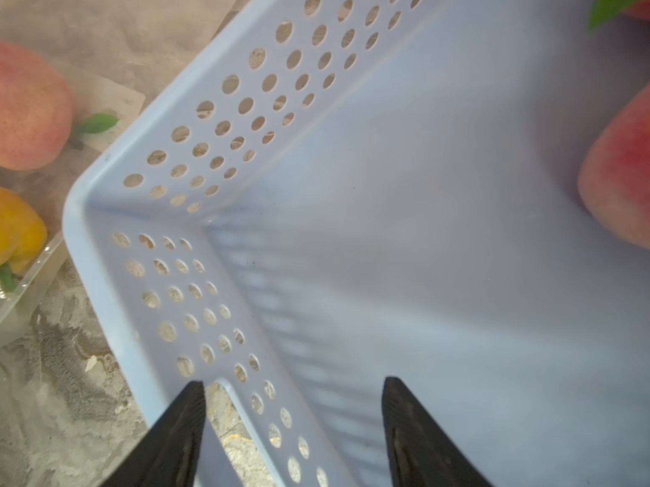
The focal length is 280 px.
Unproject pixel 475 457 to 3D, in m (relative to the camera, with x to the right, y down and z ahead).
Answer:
(0.072, 0.098, 0.152)

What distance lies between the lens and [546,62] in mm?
159

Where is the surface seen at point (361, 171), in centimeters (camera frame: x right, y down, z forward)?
(2.0, -4.0, 17.1)

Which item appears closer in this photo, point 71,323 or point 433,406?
point 433,406

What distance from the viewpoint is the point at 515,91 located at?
0.16m

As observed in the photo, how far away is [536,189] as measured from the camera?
0.16 m

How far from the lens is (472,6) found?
167 mm

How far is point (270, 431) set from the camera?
0.428 feet

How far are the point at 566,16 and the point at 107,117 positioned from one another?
30.4 centimetres

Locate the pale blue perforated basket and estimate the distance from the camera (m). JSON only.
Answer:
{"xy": [94, 285], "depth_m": 0.097}

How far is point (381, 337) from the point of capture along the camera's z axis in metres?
0.16

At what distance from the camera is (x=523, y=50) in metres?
0.16

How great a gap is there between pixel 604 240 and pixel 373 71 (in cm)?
14.0

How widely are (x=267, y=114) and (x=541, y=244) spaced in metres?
0.15

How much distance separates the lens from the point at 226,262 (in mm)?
177

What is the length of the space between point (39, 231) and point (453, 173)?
28.2cm

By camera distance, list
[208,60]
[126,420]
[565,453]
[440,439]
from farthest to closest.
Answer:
[126,420] > [565,453] > [208,60] > [440,439]

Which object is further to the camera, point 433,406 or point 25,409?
point 25,409
